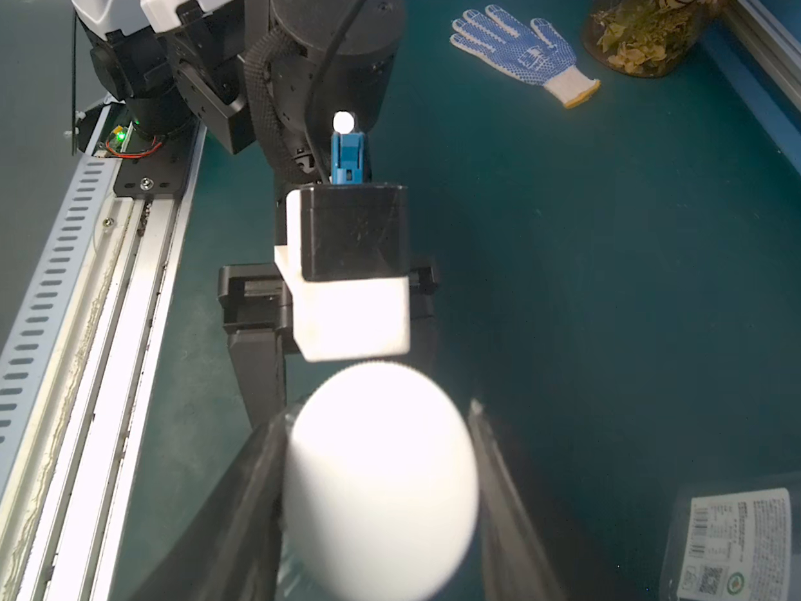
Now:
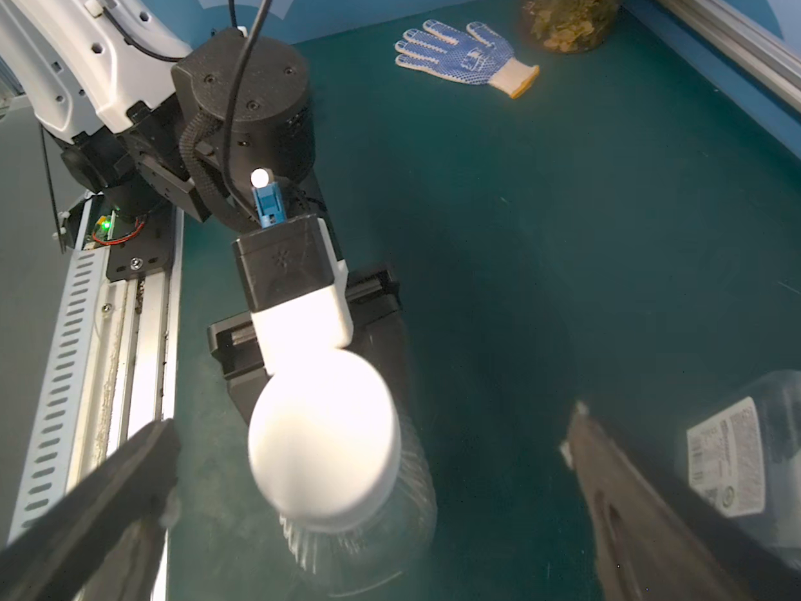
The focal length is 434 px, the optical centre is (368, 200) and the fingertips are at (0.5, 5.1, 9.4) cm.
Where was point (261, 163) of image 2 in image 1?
[337, 105]
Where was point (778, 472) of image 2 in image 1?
out of view
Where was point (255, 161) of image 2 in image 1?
[323, 101]
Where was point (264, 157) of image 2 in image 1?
[333, 100]
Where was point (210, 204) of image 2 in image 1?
[263, 138]
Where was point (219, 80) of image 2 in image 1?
out of view
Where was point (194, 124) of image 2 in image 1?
[267, 39]
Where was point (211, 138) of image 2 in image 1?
[278, 62]
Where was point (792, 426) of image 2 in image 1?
out of view
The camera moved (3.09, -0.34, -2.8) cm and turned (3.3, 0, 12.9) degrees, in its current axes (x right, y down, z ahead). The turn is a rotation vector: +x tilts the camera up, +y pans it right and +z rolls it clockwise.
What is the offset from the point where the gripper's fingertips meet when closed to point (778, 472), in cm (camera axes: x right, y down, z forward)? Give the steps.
In image 1: out of view, so can't triangulate
Depth ≈ 23.0 cm
Right of the camera ≈ 21.7 cm
Down from the camera ≈ 13.6 cm
Offset = (right, down, depth) − fingertips = (21.7, 13.6, 23.0) − (0.5, 5.1, 9.4) = (21.2, 8.5, 13.6) cm
If I closed now, would that point be between the fingertips? no
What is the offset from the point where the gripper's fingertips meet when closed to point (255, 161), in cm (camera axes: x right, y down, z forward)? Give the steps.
In image 1: (323, 101)
Lens distortion: small
Without the rotation = (323, 101) rotated by (-3.3, 0, -12.9) degrees = (306, 139)
Disparity in x = 306 − 255 = 51 px
Pixels from centre = 306 − 368 = -62 px
Depth = (focal length × move right − pixels from centre × move ahead) / disparity = (434 × 3.09 − (-62) × (-2.8)) / 51 = (1341.06 − 173.6) / 51 = 1167.46 / 51 = 22.9 cm
Right of the camera ≈ -6.0 cm
Down from the camera ≈ -1.9 cm
Offset = (right, down, depth) − fingertips = (-6.0, -1.9, 22.9) − (0.5, 5.1, 9.4) = (-6.5, -7.0, 13.5) cm
If I closed now, would that point be between the fingertips? no
